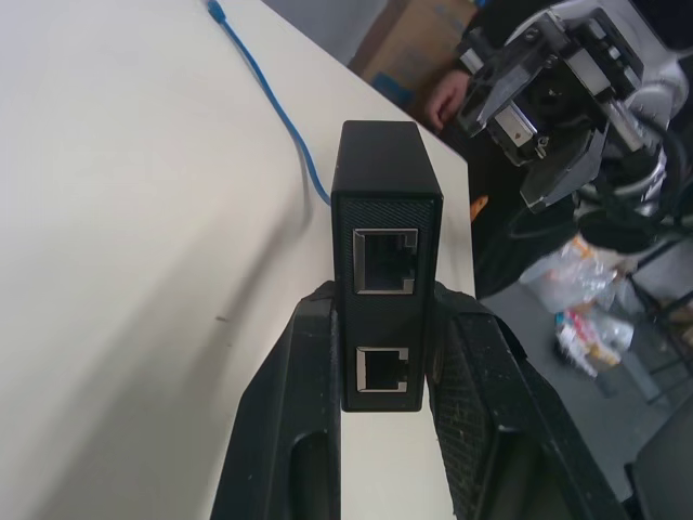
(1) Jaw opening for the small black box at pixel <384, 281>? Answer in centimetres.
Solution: 1.9 centimetres.
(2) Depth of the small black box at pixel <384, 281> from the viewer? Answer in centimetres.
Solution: 8.1 centimetres.
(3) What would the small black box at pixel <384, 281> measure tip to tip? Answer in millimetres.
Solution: 69 millimetres.
